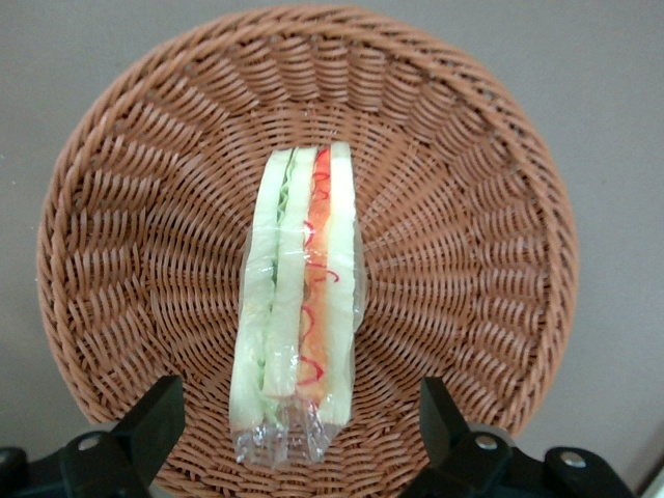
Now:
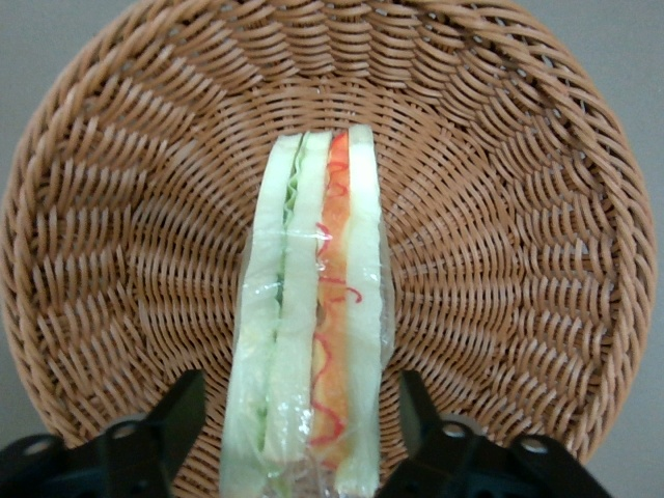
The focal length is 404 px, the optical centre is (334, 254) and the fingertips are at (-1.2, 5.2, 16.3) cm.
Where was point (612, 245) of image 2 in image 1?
[544, 240]
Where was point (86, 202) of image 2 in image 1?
[110, 206]
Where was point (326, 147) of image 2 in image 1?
[312, 160]
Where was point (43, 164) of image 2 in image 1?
[78, 173]
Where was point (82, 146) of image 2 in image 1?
[110, 159]
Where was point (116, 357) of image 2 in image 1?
[131, 339]
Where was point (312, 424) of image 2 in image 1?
[299, 369]
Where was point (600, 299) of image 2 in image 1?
[536, 285]
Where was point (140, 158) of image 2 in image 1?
[155, 168]
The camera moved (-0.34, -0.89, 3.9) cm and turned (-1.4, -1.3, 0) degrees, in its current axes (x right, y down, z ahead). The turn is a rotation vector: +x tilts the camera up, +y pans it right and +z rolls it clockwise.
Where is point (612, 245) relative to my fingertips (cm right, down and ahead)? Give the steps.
Match in image 1: (544, 240)
Lens distortion: small
With the camera's turn undone = (544, 240) rotated by (1.4, 1.3, 0) degrees = (556, 230)
Disparity in x = 556 - 612 = -56 px
Pixels from centre = 556 - 334 = 222 px
Depth = (focal length * move right - pixels from centre * move ahead) / disparity = (404 * (-0.34) - 222 * 3.9) / (-56) = (-137.36 - 865.8) / (-56) = -1003.16 / (-56) = 17.9 cm
Right of the camera = (x - centre x) * depth / focal length = (612 - 334) * 17.9 / 404 = 12.3 cm
Down from the camera = (y - centre y) * depth / focal length = (245 - 254) * 17.9 / 404 = -0.4 cm
From the fingertips = (right, down, depth) - fingertips = (12.3, -0.4, 17.9) - (-1.2, 5.2, 16.3) = (13.5, -5.6, 1.6) cm
Would closing now pinch that exact spot? no
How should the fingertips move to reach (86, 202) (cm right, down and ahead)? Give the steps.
Match in image 1: (110, 206)
Lens distortion: small
With the camera's turn undone = (110, 206) rotated by (1.4, 1.3, 0) degrees = (121, 197)
Disparity in x = 121 - 86 = 35 px
Pixels from centre = 121 - 334 = -213 px
Depth = (focal length * move right - pixels from centre * move ahead) / disparity = (404 * (-0.34) - (-213) * 3.9) / 35 = (-137.36 - (-830.7)) / 35 = 693.34 / 35 = 19.8 cm
Right of the camera: about -12.3 cm
Down from the camera: about -2.6 cm
From the fingertips = (right, down, depth) - fingertips = (-12.3, -2.6, 19.8) - (-1.2, 5.2, 16.3) = (-11.1, -7.8, 3.5) cm
Would closing now pinch that exact spot? no
